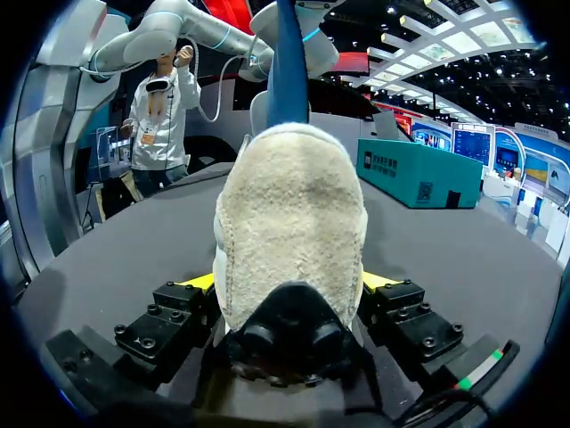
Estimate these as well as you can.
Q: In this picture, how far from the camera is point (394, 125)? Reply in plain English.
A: Looking through the camera, point (394, 125) is about 67.3 cm away.
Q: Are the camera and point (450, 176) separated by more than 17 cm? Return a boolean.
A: True
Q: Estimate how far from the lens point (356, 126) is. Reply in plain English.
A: Seen from the camera, point (356, 126) lies at a depth of 237.8 cm.
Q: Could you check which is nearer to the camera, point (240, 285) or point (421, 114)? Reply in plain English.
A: Depth-wise, of point (240, 285) and point (421, 114), the nearer is point (240, 285).
